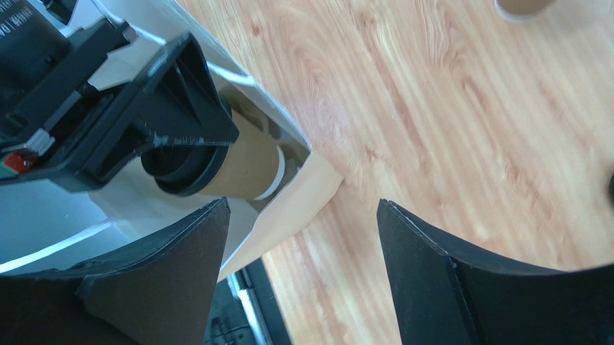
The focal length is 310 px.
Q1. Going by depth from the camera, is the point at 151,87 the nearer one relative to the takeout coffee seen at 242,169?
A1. yes

